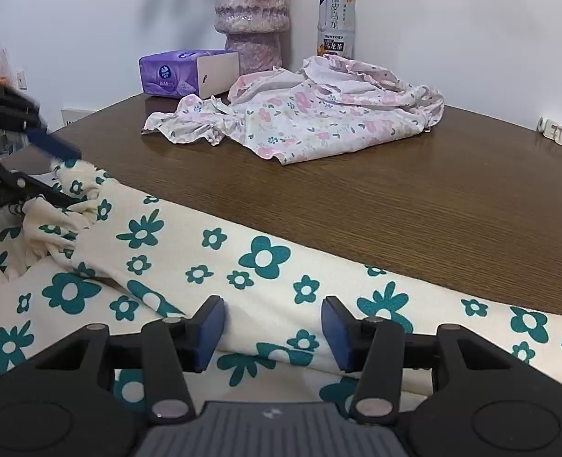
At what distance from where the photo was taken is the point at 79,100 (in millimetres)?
1013

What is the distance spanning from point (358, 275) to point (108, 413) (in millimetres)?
141

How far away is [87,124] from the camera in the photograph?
436 mm

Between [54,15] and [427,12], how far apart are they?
1178 mm

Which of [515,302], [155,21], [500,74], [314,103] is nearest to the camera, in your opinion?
[515,302]

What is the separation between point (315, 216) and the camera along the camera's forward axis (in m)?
0.248

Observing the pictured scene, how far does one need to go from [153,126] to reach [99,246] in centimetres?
23.5

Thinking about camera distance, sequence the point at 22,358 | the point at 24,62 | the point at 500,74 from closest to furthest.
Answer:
the point at 22,358, the point at 500,74, the point at 24,62

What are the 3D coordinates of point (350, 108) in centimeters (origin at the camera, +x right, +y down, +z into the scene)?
(8.0, -13.7, 37.7)

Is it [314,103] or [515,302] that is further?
[314,103]

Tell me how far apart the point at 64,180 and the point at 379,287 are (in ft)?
0.760

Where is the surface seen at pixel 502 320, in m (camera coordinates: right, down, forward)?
(0.110, 0.046, 0.142)

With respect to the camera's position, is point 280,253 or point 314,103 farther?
point 314,103

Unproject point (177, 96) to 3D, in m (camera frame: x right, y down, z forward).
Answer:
(-0.156, -0.200, 0.485)

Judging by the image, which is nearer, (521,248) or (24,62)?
(521,248)

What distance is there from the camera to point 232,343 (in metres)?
0.144

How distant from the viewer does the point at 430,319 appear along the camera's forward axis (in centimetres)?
14.9

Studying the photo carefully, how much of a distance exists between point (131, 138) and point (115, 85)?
685 mm

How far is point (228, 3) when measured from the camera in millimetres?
489

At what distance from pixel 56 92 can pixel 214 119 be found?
1.103m

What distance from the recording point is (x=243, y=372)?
0.136 meters

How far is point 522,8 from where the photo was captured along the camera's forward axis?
377 mm

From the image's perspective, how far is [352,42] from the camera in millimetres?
514
